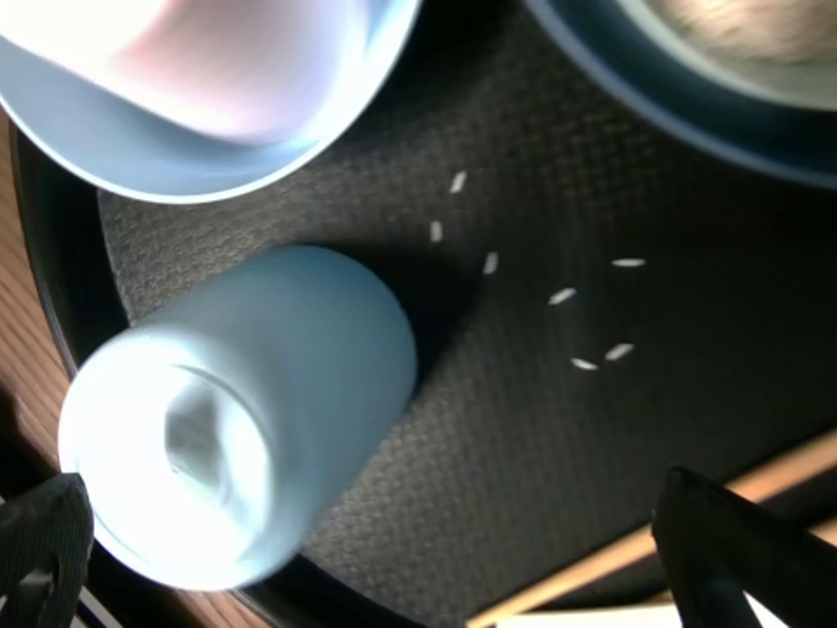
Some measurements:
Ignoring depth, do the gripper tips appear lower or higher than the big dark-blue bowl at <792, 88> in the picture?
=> Lower
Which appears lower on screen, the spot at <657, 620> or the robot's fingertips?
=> The spot at <657, 620>
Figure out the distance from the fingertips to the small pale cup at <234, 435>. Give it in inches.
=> 1.2in
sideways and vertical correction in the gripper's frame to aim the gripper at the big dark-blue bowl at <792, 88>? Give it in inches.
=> Right by 4.2in, up by 2.5in
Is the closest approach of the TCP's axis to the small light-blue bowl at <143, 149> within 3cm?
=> Nope
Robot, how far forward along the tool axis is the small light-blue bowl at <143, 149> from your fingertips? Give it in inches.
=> 3.4in
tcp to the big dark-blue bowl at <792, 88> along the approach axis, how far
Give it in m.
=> 0.080m
